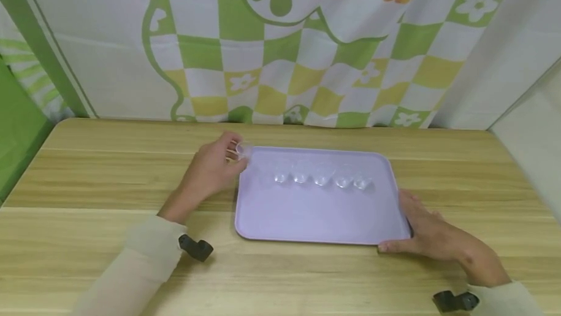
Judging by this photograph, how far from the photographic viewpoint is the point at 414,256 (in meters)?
0.511

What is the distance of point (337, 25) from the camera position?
45.9 centimetres

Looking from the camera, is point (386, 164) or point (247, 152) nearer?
point (247, 152)

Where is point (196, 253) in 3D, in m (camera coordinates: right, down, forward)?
(-0.122, 0.152, 0.432)

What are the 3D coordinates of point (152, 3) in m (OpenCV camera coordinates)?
(-0.192, -0.256, 0.425)

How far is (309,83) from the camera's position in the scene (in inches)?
22.66

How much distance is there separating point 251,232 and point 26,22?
1.797 feet

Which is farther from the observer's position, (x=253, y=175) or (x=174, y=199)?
(x=253, y=175)

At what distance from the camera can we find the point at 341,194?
57.5 centimetres

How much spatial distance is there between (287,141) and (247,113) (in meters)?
0.125

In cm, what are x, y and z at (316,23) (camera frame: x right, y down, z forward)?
(5.8, -24.2, 47.2)

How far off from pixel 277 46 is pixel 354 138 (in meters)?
0.289

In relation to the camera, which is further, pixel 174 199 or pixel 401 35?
pixel 401 35

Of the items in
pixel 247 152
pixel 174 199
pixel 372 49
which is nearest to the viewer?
pixel 174 199

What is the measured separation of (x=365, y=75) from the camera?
22.36 inches

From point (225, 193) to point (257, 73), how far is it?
25.9cm

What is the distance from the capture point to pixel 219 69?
1.702 ft

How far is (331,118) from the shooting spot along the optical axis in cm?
65.1

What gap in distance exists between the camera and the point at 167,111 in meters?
0.628

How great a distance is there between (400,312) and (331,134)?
1.267 feet

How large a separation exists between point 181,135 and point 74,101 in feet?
0.811

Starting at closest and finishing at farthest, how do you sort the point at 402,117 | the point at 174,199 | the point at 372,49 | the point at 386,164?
the point at 174,199 → the point at 372,49 → the point at 386,164 → the point at 402,117

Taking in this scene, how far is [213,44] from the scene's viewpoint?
47.8 cm
